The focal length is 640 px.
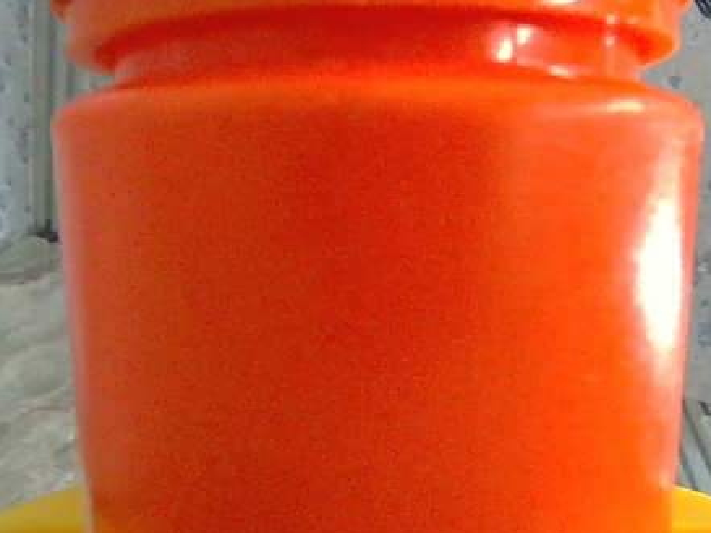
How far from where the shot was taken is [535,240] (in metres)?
0.046

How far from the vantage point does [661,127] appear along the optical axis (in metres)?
0.049

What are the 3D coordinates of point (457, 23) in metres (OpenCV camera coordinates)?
(0.007, -0.018, 0.046)

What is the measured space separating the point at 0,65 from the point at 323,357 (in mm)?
667

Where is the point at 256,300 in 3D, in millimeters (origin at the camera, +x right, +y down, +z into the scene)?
(-7, 2, 46)

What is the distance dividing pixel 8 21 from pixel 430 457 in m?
0.672

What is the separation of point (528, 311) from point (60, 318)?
63.1 centimetres

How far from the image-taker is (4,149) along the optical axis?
638mm

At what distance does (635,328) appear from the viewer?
5.0 centimetres

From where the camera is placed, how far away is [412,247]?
45mm

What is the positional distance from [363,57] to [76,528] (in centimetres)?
6.0

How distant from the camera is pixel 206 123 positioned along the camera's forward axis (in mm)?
45

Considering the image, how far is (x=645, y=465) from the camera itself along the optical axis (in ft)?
0.174

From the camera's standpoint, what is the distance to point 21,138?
0.661 meters

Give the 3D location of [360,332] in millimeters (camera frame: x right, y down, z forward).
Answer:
(0, 5, 46)

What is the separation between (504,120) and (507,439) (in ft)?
0.078

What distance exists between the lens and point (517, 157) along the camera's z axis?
0.045m
